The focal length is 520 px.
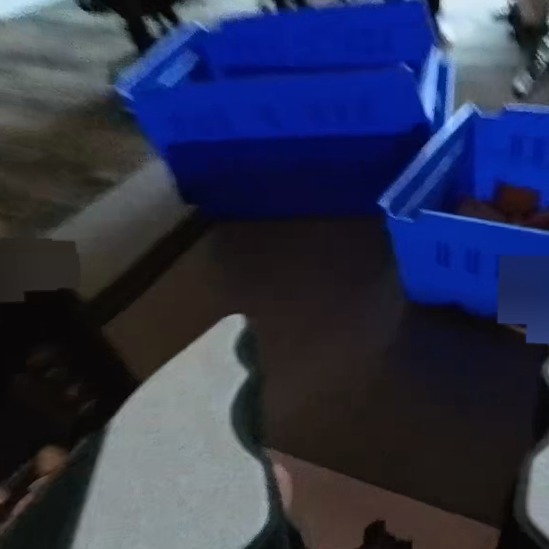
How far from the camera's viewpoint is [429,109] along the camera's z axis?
0.510 metres

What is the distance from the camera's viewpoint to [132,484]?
3.26 inches

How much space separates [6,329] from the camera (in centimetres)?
25.6

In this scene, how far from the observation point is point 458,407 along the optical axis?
0.362 m

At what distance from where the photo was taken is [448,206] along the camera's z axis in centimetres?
50.5

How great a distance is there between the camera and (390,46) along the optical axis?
2.148 ft

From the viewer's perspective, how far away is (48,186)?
2.479 metres

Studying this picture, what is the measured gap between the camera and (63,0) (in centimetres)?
496.9
